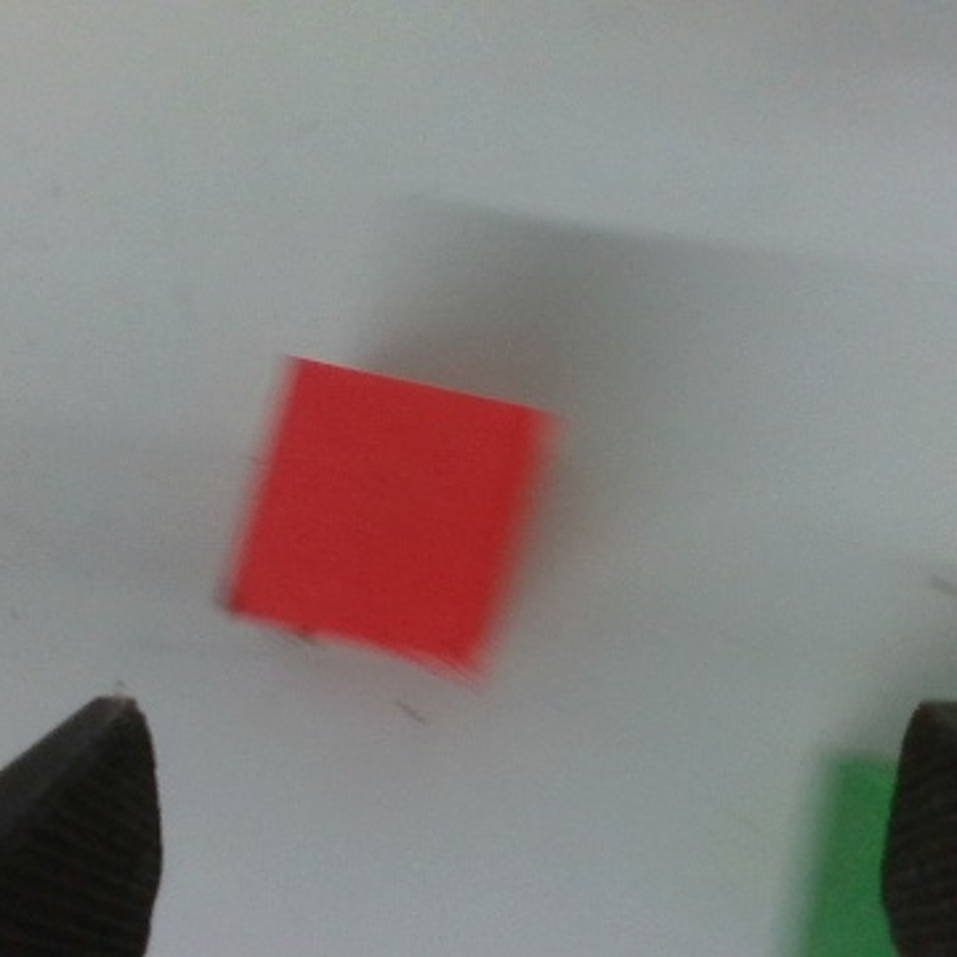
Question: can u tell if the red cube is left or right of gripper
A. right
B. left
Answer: B

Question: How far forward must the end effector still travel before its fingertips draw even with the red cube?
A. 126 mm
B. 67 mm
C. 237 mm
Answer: B

